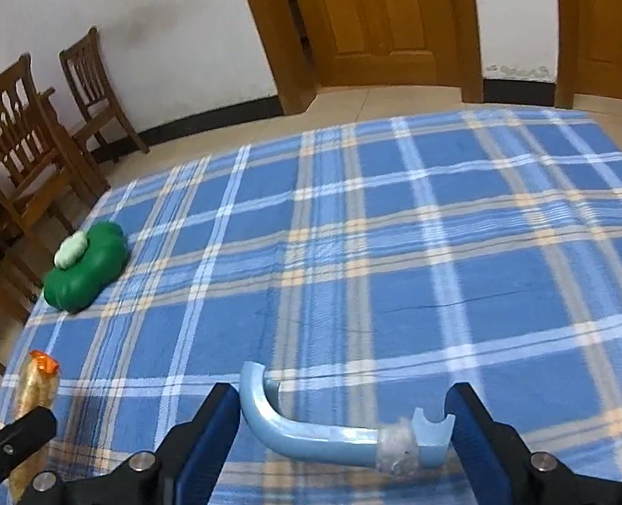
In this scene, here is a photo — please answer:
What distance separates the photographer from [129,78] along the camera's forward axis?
1813 millimetres

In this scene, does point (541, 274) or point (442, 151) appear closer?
point (541, 274)

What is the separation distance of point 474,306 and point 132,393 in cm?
19.7

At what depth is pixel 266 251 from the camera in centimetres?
23.9

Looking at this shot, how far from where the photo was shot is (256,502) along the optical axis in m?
0.13

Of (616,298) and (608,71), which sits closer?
(616,298)

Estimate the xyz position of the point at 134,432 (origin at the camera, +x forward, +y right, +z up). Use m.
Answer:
(0.170, -0.100, -0.096)

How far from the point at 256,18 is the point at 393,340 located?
1.75 meters

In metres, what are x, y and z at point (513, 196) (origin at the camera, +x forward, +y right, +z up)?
(0.215, 0.132, 0.040)

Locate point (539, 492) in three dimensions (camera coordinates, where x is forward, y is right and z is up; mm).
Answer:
(53, 47, -49)

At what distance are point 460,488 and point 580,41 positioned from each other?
1995mm

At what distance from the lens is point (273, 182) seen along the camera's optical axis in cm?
30.0

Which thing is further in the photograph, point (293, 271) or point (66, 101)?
point (66, 101)

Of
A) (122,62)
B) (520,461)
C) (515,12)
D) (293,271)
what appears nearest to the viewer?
(520,461)

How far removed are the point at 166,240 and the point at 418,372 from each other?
22.6cm

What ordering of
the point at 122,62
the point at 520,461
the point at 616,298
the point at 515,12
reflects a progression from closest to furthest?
the point at 520,461
the point at 616,298
the point at 515,12
the point at 122,62

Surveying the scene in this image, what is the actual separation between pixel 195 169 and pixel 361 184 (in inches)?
7.51

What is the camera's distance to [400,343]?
16.6 cm

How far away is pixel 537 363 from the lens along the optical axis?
5.36 inches

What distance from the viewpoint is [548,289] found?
160 mm

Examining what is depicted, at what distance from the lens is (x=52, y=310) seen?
0.28 m

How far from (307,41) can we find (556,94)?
1319 mm

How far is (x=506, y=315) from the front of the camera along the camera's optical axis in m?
0.16
